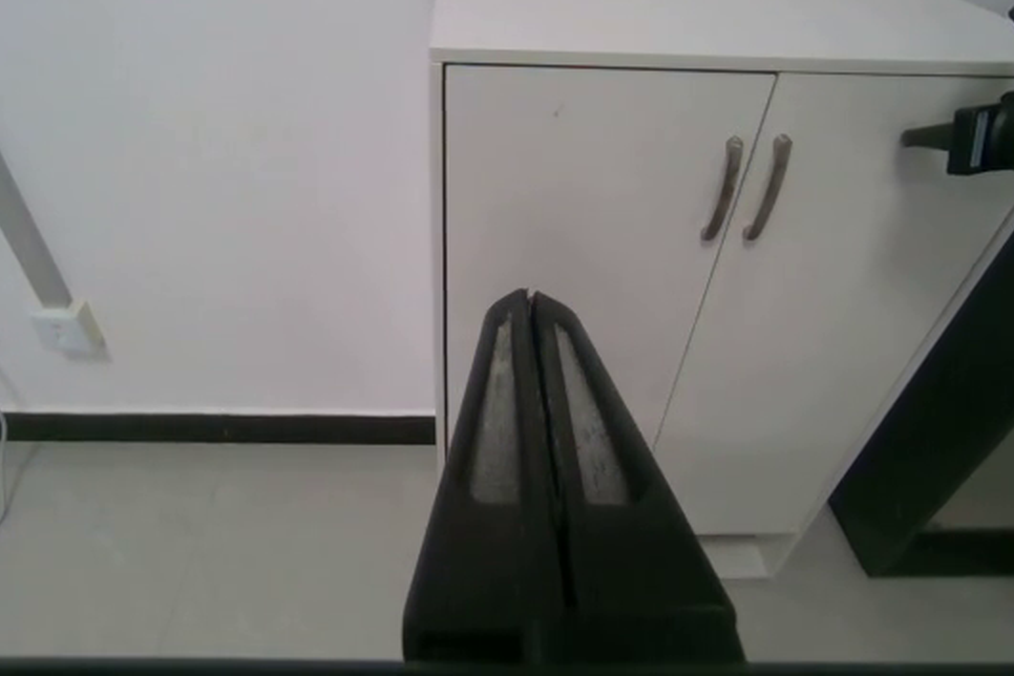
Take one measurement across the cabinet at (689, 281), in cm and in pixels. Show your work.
Physical size: about 49.8 cm
Edges: (442, 281), (972, 281)
Apparent size = 972 - 442 = 530 px
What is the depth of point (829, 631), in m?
0.920
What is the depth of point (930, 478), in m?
0.831
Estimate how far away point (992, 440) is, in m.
0.740
